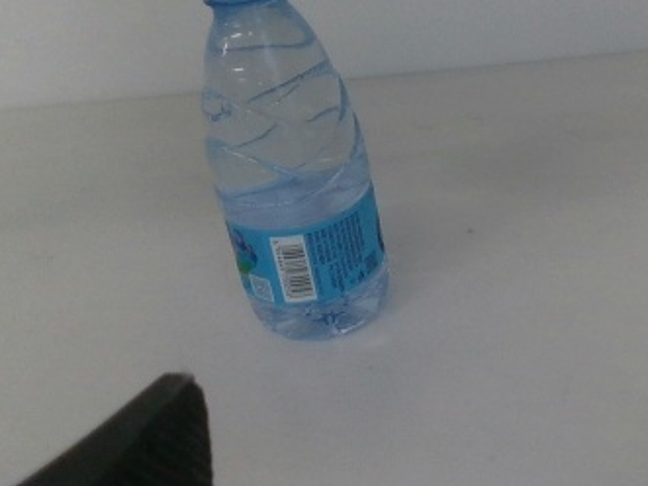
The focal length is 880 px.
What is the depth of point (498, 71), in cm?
63.3
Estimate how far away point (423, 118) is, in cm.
58.0
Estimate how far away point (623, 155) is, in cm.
50.5
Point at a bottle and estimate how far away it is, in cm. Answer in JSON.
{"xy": [286, 153], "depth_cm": 34.0}
